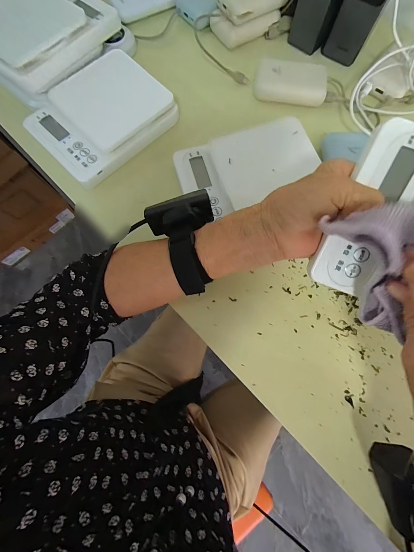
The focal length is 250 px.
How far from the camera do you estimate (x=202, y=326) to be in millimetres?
287

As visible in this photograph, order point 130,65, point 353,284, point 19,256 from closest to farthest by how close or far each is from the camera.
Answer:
point 353,284
point 130,65
point 19,256

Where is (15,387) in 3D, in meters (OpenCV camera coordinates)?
(-0.141, 0.082, 0.184)

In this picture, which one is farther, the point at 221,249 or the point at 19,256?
the point at 19,256

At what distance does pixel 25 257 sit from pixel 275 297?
126.4 cm

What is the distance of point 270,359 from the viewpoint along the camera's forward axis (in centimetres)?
28.0

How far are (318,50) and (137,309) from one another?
0.499 metres

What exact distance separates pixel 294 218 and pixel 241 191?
117 mm

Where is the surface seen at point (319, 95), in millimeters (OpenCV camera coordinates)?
(164, -264, 365)

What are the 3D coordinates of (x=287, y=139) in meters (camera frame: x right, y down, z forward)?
(0.103, -0.175, 0.320)

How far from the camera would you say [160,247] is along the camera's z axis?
0.245m

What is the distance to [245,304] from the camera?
0.297 metres

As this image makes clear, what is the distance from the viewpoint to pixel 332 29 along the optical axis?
1.226 feet

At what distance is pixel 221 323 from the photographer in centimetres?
29.0

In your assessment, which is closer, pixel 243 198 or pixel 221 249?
pixel 221 249

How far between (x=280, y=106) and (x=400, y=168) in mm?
262

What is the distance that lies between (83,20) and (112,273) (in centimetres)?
35.6

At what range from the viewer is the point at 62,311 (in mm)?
245

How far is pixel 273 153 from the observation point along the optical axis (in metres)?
0.314

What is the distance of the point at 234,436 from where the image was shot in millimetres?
476

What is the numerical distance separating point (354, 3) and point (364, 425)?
53.2 centimetres

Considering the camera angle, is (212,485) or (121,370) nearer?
(212,485)

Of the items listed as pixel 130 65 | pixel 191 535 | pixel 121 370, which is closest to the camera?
pixel 191 535
